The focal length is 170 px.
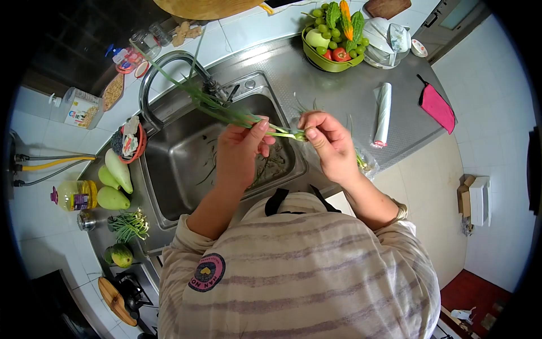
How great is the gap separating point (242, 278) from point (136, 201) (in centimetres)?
70.9

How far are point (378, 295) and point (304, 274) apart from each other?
98mm

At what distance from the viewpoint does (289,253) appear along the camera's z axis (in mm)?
211

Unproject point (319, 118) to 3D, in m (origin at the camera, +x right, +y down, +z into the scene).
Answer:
(0.060, -0.070, 0.222)

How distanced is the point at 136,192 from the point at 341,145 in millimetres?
815

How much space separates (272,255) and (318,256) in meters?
0.061

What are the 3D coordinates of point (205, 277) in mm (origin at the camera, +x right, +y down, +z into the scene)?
(-91, 142, 186)

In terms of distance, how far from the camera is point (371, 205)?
0.270 meters

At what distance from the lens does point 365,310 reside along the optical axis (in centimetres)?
12.4

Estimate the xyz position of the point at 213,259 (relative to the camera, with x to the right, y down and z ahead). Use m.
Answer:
(-0.088, 0.127, 0.214)

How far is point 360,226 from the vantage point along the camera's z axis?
0.236 metres

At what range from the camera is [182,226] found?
279 mm

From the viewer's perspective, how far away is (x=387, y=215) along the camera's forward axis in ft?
0.910

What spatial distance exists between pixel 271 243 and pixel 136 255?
830 mm

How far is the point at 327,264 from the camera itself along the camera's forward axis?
18.9cm

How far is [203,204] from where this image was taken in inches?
10.48

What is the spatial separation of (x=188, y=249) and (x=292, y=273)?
20.1 centimetres

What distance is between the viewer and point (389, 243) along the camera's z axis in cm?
23.0
